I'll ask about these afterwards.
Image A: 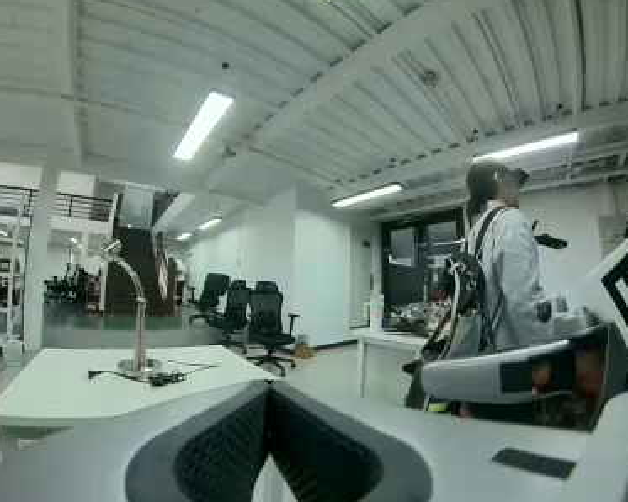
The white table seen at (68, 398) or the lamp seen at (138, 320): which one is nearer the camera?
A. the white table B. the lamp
A
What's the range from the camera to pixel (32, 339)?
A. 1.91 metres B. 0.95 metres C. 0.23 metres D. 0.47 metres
A
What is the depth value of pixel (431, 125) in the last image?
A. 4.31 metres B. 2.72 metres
B
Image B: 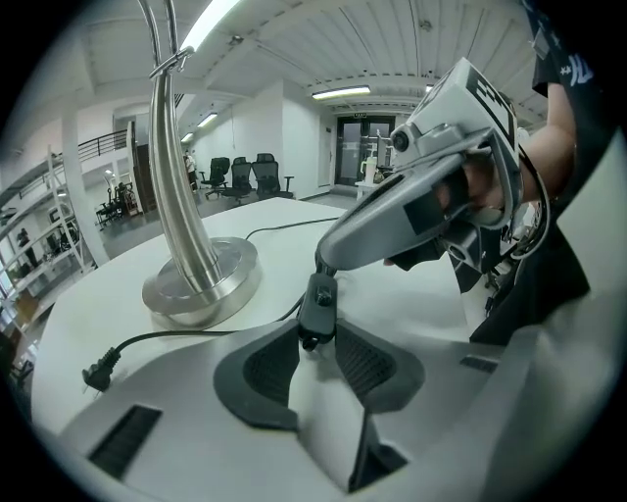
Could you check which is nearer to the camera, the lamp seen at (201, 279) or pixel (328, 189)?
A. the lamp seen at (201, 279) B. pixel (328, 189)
A
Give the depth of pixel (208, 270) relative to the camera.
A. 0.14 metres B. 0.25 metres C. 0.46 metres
A
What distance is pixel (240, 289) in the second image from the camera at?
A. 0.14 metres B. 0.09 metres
A
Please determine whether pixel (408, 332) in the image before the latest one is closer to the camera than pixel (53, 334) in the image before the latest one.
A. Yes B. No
A
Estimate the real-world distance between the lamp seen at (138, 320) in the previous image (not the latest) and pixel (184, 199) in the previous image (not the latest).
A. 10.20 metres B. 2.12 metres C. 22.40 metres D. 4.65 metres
D
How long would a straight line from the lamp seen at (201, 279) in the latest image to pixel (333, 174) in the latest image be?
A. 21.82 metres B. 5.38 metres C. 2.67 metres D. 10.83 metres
B
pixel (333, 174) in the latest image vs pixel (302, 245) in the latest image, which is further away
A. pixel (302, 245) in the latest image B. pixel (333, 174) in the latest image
B
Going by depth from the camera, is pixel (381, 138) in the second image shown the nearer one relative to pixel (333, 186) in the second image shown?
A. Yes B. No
A
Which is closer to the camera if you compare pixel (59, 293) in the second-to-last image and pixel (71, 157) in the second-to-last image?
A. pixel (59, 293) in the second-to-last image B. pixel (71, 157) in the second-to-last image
B
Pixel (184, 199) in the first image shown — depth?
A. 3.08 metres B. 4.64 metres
B
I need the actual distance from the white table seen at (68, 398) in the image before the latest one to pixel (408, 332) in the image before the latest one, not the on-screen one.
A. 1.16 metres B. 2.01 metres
B
